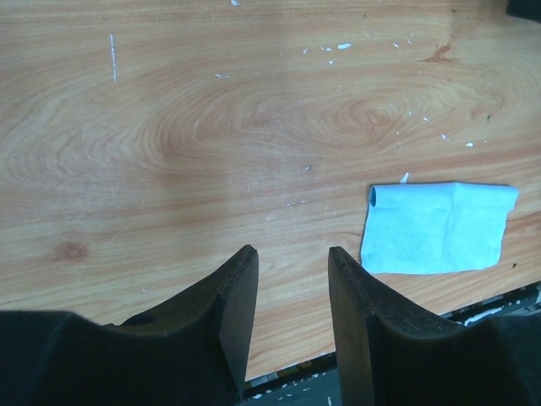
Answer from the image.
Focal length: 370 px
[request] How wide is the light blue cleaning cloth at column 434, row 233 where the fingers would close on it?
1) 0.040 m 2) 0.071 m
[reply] 2
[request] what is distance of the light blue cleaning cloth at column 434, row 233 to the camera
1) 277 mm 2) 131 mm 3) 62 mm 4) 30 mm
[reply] 1
